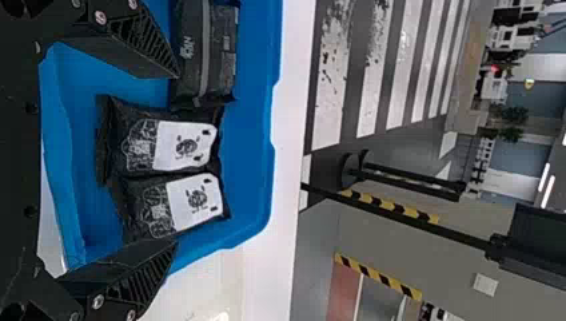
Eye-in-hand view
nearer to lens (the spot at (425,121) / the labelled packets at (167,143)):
the labelled packets at (167,143)
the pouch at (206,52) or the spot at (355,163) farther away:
the spot at (355,163)
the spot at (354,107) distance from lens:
2.4 metres
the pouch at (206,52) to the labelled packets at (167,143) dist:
0.1 metres
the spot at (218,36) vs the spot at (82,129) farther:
the spot at (218,36)
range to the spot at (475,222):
2.2 metres
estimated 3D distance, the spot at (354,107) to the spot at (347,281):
2.0 metres
